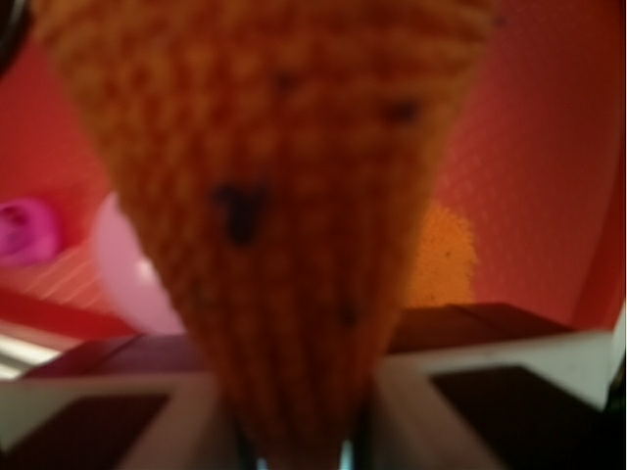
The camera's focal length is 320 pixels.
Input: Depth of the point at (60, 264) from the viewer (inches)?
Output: 6.0 inches.
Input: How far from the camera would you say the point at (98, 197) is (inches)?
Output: 5.8 inches.
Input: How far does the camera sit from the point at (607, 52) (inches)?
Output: 5.1 inches.
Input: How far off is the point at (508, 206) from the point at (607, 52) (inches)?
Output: 3.6 inches.
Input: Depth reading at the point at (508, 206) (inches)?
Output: 5.6 inches.
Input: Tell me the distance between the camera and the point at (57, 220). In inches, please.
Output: 5.7 inches.
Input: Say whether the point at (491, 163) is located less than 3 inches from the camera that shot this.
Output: Nope.
